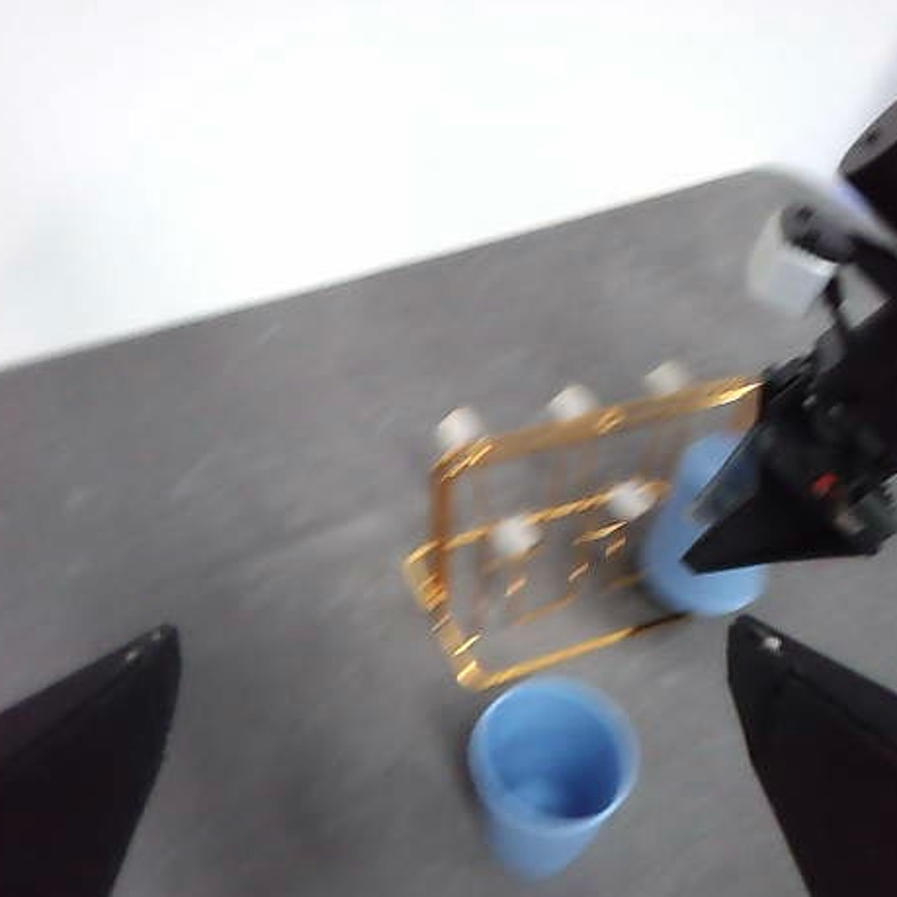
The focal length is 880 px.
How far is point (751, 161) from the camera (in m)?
1.125
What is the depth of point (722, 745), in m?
0.591
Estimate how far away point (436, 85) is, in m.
0.831
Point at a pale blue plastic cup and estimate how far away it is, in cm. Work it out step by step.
Pixel: (552, 747)
Edges: (489, 836), (602, 696)
Size in the image = sqrt((602 - 489)^2 + (836 - 696)^2) = 180 px
Real size ≈ 10.3 cm
Depth = focal length * real size / size in the image = 880 * 10.3 / 180 = 50.4 cm
